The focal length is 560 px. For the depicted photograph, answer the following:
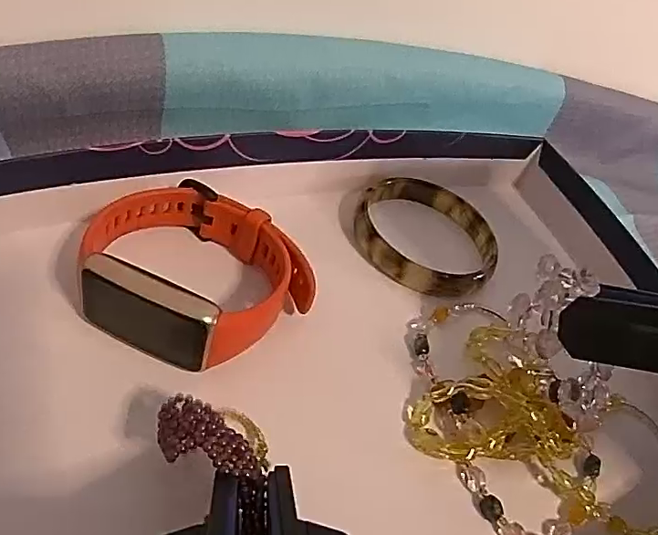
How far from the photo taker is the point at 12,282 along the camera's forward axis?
0.527 feet

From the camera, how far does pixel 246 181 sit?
0.21m

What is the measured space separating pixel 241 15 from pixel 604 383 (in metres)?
0.22

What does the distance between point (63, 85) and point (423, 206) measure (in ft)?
0.53

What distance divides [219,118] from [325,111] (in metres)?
0.05

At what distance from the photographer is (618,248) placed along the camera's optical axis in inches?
9.43

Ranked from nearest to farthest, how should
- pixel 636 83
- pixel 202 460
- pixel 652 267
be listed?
1. pixel 202 460
2. pixel 652 267
3. pixel 636 83

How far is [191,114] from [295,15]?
73 millimetres

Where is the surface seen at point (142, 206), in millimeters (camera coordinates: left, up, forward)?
(62, 22, 182)

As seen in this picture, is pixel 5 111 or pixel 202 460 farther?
pixel 5 111

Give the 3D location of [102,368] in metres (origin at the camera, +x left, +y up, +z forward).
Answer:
(0.065, -0.028, 0.149)

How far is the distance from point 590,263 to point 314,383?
0.16 m

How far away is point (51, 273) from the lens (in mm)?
167

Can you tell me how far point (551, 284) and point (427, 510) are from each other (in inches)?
3.14

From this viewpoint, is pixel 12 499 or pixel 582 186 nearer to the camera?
pixel 12 499

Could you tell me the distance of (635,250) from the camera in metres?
0.23

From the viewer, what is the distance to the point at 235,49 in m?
0.24

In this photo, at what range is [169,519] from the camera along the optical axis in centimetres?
12.5

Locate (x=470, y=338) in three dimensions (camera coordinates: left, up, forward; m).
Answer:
(-0.050, -0.024, 0.192)

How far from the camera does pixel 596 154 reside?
38.3 centimetres

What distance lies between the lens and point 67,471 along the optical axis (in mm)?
125

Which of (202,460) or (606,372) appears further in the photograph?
(606,372)

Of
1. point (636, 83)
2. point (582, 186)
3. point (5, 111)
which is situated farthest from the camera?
point (636, 83)
